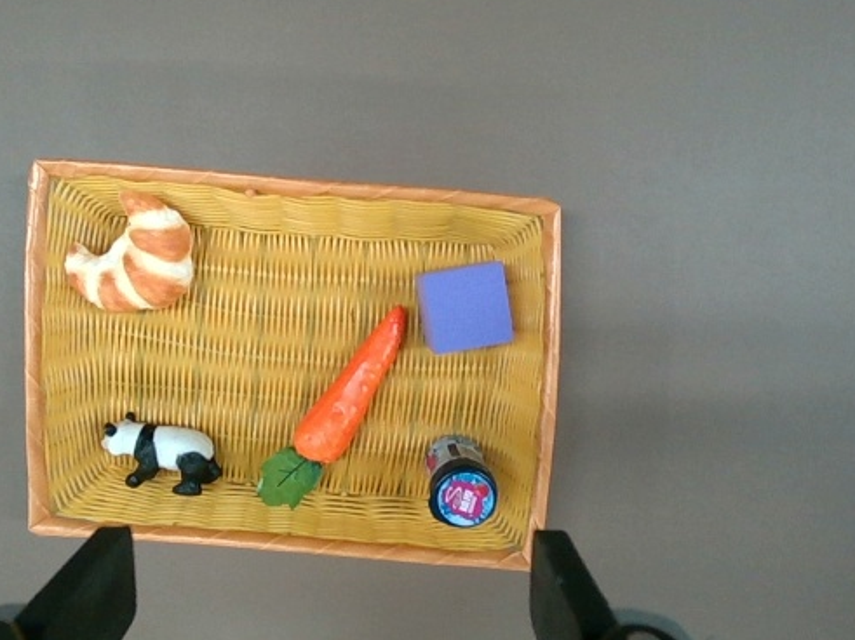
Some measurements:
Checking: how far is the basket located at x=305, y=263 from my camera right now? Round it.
It's roughly 56 centimetres from the lens.
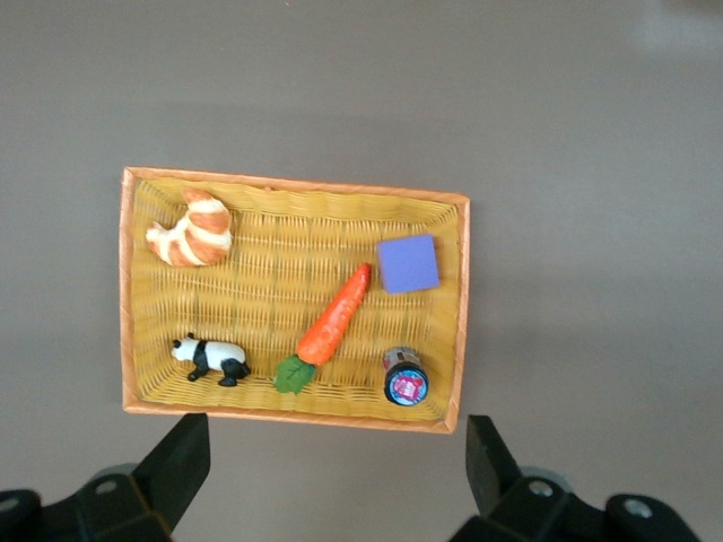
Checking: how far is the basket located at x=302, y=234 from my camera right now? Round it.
It's roughly 56 centimetres from the lens.
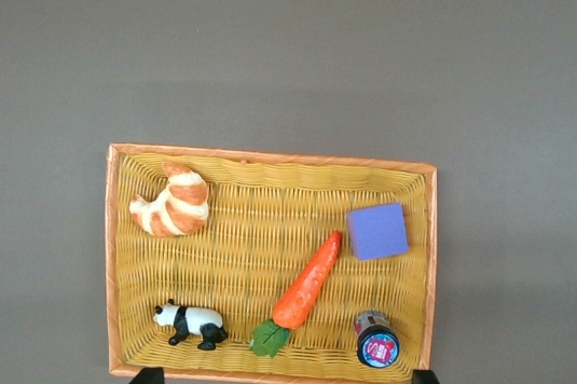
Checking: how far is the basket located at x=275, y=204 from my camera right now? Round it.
It's roughly 56 centimetres from the lens.
